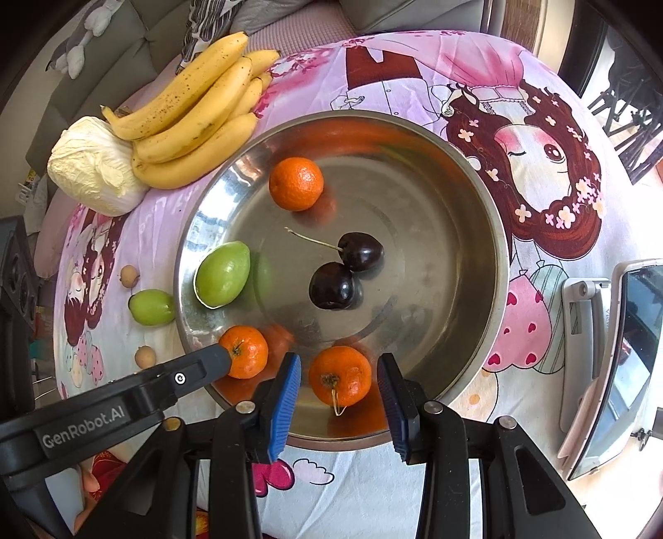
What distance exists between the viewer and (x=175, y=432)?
6.1 cm

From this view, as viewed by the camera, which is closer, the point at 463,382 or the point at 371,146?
the point at 463,382

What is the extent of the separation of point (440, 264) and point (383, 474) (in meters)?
0.148

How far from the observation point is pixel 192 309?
180 mm

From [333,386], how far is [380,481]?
3.34 inches

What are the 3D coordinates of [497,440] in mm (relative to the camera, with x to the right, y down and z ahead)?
(51, 47, 58)

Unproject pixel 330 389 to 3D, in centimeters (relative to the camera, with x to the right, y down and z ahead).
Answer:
(-0.3, 5.4, 13.4)

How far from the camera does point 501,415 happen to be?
125 millimetres

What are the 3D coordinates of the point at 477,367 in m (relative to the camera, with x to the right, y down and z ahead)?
(0.074, 0.039, 0.114)

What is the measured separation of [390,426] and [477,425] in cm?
3.3

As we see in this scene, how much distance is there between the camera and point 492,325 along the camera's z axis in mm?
115

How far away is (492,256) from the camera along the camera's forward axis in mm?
122

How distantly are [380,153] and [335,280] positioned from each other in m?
0.105

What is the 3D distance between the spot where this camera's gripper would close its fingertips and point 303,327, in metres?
0.055

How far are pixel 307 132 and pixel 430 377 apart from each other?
197 millimetres

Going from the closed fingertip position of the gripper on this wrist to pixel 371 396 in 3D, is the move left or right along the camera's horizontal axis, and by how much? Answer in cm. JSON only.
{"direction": "right", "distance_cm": 2.2}

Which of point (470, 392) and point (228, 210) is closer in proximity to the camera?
point (470, 392)

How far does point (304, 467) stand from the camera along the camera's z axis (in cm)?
15.4

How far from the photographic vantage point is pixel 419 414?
3.03 inches

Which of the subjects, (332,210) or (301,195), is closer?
(301,195)

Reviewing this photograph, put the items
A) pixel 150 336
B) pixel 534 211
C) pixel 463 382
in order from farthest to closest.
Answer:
pixel 150 336 → pixel 534 211 → pixel 463 382

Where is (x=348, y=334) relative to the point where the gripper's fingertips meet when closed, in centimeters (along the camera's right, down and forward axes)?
(0.7, -0.9, 3.9)

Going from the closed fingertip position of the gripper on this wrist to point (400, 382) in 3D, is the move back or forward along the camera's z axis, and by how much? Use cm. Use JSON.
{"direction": "back", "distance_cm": 3.4}

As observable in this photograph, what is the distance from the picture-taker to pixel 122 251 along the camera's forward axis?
260mm

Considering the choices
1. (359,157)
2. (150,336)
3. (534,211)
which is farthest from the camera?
(150,336)

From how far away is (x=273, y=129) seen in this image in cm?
17.3

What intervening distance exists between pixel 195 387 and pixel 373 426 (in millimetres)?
99
